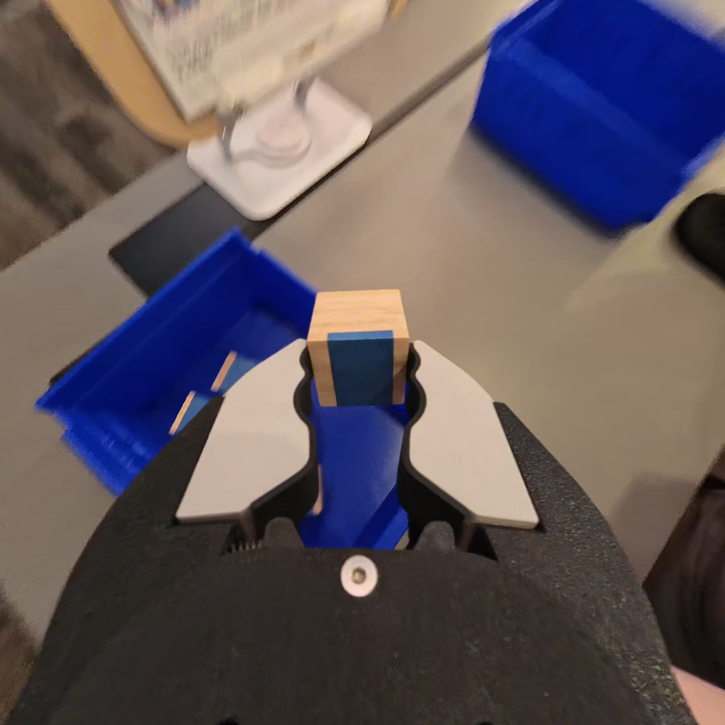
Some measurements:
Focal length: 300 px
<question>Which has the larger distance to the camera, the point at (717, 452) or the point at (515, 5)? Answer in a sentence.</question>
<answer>The point at (515, 5) is further away.</answer>
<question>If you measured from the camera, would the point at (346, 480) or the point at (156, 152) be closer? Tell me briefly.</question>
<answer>Should be the point at (346, 480).</answer>
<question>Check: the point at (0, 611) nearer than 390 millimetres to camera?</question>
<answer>no</answer>
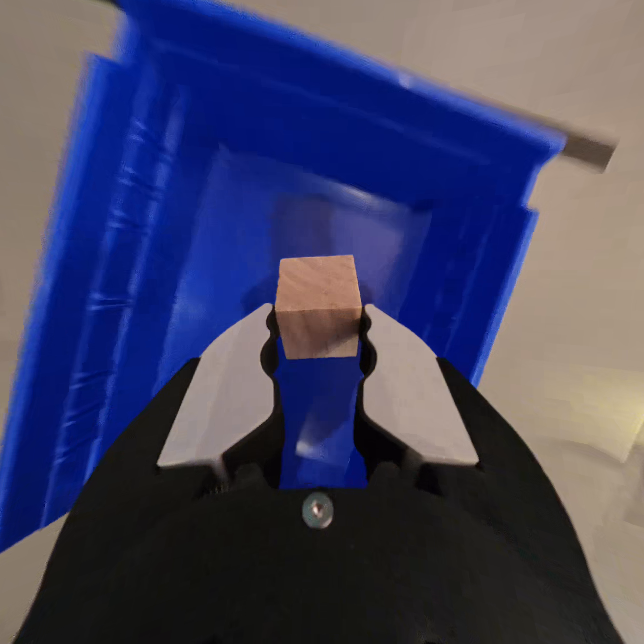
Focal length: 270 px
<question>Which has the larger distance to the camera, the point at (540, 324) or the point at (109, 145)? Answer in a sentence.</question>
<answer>The point at (540, 324) is further away.</answer>
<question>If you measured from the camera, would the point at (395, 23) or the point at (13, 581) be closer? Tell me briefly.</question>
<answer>Should be the point at (395, 23).</answer>
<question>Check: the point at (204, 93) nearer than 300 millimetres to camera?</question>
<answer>yes</answer>
